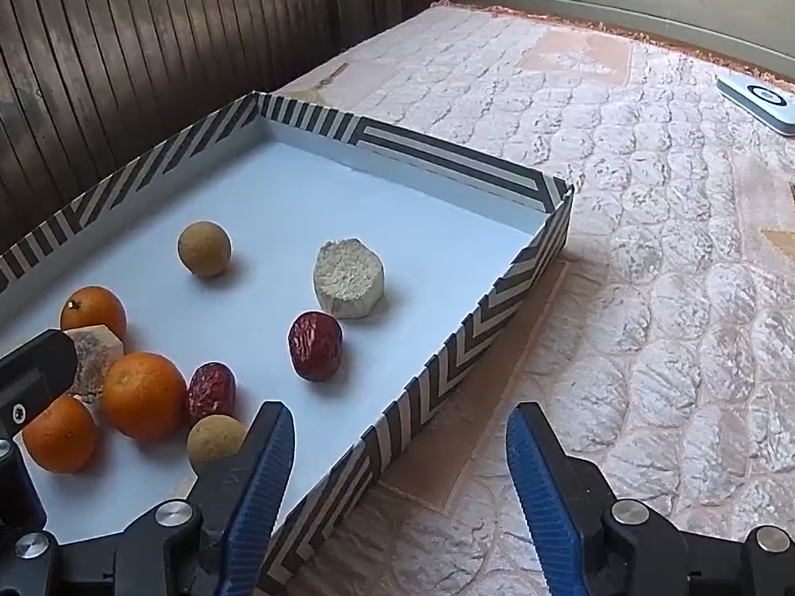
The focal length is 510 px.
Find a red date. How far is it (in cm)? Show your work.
Pixel: (313, 336)
Edges: (315, 311), (315, 380)
Span in the image = 380 - 311 = 69 px
Physical span ~ 2.6 cm
Depth = focal length * physical span / span in the image = 510 * 2.6 / 69 = 19.2 cm
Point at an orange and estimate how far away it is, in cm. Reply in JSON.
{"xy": [145, 392], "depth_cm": 16.3}
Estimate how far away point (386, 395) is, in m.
0.186
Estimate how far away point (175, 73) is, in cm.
44.0
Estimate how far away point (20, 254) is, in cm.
22.4
